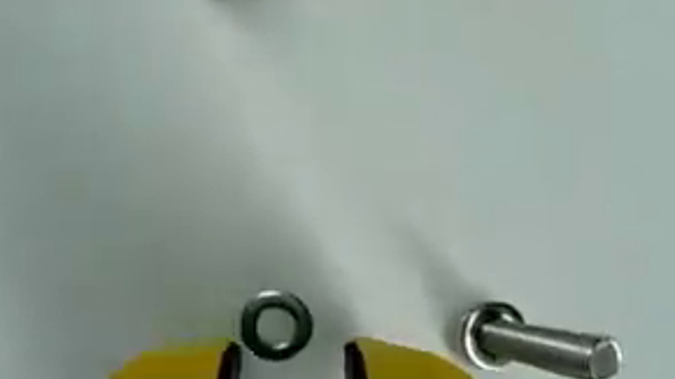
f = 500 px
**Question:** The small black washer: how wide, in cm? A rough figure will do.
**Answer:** 2

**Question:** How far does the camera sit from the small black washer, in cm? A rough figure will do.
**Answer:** 13

